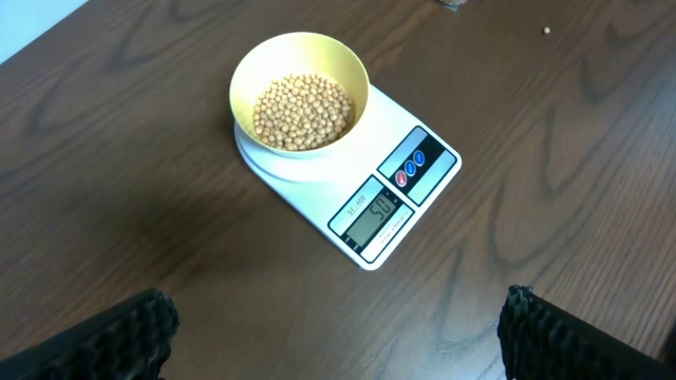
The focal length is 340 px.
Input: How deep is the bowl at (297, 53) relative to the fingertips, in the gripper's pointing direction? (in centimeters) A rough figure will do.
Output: 28 centimeters.
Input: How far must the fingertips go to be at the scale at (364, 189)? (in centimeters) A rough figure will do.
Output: 24 centimeters, roughly.
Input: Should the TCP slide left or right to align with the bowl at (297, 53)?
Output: Left, judging by the image.
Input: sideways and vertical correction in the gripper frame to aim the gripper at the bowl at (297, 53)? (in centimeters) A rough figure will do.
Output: It's 4 centimeters to the left and 5 centimeters up.
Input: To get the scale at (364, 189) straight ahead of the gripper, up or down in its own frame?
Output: Shift down.
